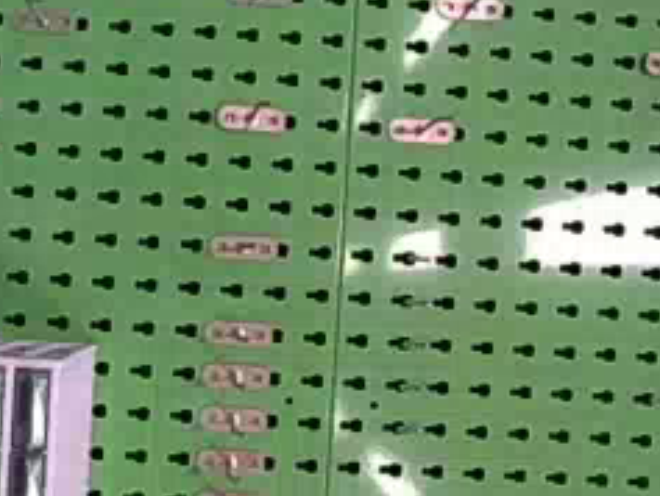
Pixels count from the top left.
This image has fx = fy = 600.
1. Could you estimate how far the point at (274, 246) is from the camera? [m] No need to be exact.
Seen from the camera, the point at (274, 246) lies at a depth of 0.70 m.
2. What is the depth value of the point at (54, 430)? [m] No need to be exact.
Looking through the camera, the point at (54, 430) is about 0.51 m away.
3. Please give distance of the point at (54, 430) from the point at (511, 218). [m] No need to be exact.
A string stretched from the point at (54, 430) to the point at (511, 218) would measure 0.56 m.
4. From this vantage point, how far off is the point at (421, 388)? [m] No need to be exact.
The point at (421, 388) sits 0.73 m from the camera.
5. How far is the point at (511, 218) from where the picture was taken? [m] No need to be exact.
The distance from the camera to the point at (511, 218) is 0.75 m.
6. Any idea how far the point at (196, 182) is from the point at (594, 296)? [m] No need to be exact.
In the real scene, the point at (196, 182) and the point at (594, 296) are separated by 0.49 m, point to point.
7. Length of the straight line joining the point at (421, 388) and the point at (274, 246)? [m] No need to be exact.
The estimated distance from the point at (274, 246) to the point at (421, 388) is 0.24 m.
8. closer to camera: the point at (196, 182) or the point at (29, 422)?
In the depth comparison of the point at (196, 182) and the point at (29, 422), the closer one is the point at (29, 422).
